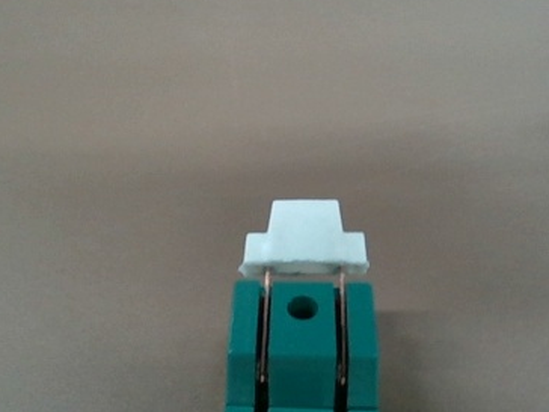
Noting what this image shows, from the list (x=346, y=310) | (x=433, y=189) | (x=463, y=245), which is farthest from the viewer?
(x=433, y=189)

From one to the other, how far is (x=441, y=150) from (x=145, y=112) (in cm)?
16.3

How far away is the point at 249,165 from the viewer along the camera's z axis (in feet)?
0.974

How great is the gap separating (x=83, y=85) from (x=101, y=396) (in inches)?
8.58

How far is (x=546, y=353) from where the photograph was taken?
0.679 ft

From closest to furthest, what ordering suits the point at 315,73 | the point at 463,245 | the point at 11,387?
1. the point at 11,387
2. the point at 463,245
3. the point at 315,73

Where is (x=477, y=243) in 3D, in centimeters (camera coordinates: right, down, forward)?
(8.8, 1.7, 25.2)

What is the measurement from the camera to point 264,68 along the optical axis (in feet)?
1.223

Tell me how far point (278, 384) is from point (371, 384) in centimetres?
2.5

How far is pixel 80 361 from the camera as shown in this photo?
0.685 ft

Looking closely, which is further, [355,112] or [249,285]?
[355,112]

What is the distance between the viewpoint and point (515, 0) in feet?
1.466

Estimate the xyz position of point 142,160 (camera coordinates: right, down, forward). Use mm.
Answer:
(-67, -22, 302)

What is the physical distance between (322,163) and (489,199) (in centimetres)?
8.3

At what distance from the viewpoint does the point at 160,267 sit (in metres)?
0.244

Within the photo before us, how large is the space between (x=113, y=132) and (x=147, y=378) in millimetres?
160

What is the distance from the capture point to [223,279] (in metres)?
0.238

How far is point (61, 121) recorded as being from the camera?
330 mm

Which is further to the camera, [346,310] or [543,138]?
[543,138]

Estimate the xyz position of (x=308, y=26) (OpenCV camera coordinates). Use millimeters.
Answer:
(24, -122, 417)

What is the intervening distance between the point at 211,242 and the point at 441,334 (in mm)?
104

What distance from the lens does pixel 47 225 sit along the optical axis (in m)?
0.265

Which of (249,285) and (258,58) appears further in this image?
(258,58)
